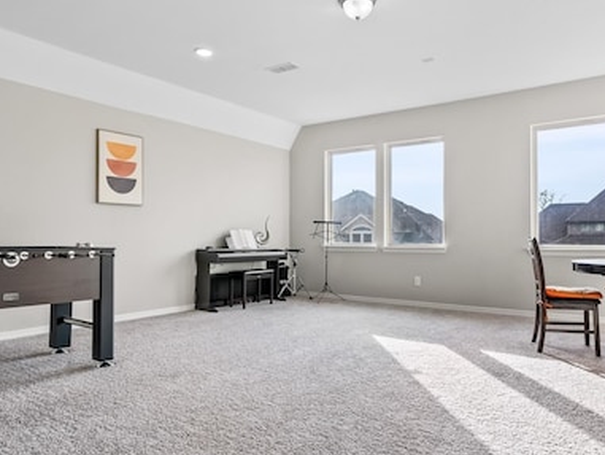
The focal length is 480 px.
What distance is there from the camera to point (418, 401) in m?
2.71

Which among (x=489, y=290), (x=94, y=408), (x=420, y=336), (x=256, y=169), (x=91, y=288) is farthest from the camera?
(x=256, y=169)

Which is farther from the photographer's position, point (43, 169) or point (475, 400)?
point (43, 169)

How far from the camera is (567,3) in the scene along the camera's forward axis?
3719 millimetres

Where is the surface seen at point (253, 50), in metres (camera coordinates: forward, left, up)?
(4.73, 0.47, 1.70)

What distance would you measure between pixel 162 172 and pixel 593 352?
4.95 metres

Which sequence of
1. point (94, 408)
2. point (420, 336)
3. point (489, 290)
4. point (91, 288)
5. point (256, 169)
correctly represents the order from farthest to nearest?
point (256, 169), point (489, 290), point (420, 336), point (91, 288), point (94, 408)

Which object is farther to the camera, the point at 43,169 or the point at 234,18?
the point at 43,169

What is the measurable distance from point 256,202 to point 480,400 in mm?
5102

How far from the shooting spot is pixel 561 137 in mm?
5655

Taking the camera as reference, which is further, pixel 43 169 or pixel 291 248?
pixel 291 248

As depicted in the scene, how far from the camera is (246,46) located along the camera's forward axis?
466 cm

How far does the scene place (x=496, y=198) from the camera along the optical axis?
19.5ft

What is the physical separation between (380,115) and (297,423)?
549 cm

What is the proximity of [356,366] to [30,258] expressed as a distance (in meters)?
2.36

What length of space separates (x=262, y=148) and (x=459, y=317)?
388 centimetres

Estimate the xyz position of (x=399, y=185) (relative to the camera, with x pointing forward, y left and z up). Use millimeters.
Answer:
(6926, -1414, 599)

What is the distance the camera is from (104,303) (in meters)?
3.61

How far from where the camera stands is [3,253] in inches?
122

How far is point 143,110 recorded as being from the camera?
5775 mm

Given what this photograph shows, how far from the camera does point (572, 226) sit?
551 centimetres

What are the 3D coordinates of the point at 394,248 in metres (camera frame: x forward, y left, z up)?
(6.80, -1.33, -0.32)

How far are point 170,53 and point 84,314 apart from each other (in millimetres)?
2831
